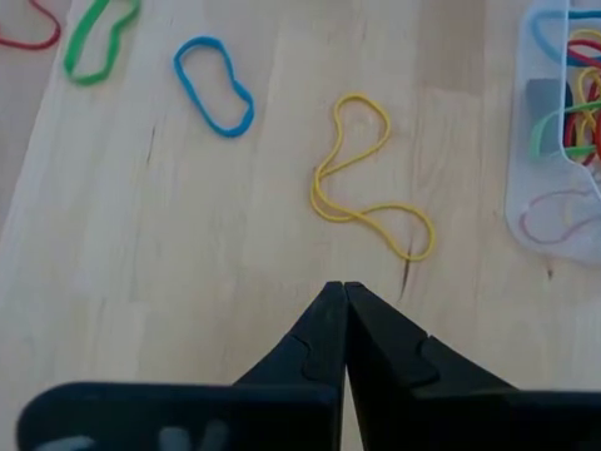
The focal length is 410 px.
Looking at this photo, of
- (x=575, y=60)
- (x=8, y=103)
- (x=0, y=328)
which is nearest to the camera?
(x=0, y=328)

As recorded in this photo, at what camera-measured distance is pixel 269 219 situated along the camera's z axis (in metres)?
0.24

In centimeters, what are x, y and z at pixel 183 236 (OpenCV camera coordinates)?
(-6.8, 0.6, 23.4)

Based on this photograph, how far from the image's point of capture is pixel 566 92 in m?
0.27

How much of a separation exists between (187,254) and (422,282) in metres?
0.14

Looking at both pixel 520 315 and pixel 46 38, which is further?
pixel 46 38

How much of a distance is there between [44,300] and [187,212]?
0.09 m

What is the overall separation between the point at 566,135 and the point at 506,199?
0.171 feet

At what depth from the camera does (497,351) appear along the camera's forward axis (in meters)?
0.23

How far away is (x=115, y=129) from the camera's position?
0.810 feet

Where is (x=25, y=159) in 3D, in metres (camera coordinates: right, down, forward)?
(-0.165, -0.039, 0.239)

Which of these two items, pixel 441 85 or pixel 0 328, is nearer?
pixel 0 328

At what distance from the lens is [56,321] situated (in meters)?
0.22

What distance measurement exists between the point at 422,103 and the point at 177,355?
215 mm

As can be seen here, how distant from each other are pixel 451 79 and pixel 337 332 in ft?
0.81

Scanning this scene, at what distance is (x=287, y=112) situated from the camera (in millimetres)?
257

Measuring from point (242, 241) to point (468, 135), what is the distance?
0.16m

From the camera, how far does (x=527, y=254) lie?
0.806 ft

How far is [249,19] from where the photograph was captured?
0.890ft

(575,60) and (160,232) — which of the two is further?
(575,60)

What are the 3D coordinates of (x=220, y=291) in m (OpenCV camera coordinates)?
(-0.045, 0.037, 0.228)

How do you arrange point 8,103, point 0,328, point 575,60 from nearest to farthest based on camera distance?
1. point 0,328
2. point 8,103
3. point 575,60

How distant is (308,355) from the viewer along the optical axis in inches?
2.58
